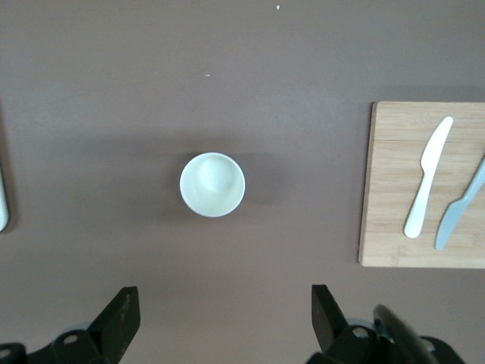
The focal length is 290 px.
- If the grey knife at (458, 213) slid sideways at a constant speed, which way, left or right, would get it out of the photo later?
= left
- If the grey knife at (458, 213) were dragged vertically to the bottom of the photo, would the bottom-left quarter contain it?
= no
